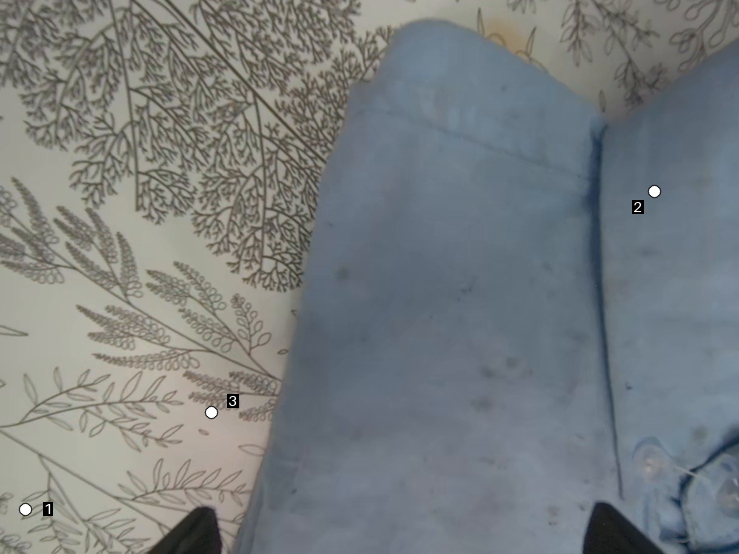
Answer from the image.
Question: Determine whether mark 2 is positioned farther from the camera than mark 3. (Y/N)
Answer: N

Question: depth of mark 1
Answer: ~0.13 metres

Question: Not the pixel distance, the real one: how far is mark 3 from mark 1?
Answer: ~0.06 metres

